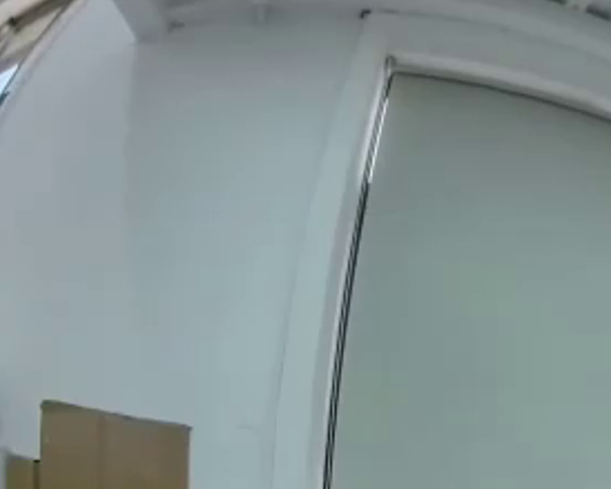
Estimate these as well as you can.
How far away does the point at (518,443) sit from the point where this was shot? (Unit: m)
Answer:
0.787
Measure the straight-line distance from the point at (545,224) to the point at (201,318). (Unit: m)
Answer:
1.212
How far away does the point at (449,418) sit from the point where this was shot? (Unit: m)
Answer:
0.891
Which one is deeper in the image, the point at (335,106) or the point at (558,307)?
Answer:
point at (335,106)
